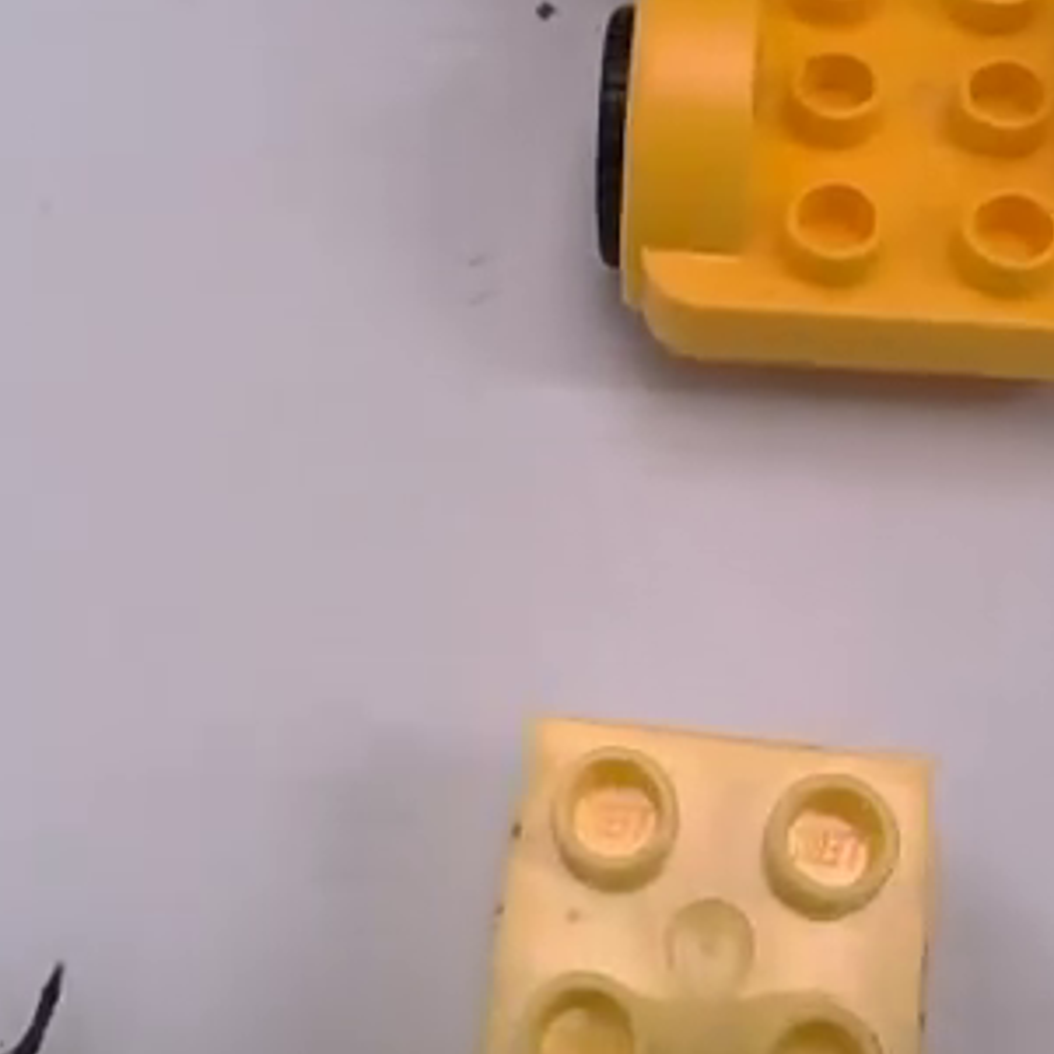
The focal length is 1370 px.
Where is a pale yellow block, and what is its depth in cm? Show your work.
Pixel: (698, 1003)
Edge pixels: (490, 997), (924, 1006)
Apparent size = √((924 - 490)² + (1006 - 997)²) = 434 px
True size ≈ 3.1 cm
Depth = focal length · true size / apparent size = 1370 · 3.1 / 434 = 9.8 cm
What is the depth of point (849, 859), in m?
0.104
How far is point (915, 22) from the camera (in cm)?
14.0
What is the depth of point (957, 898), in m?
0.121
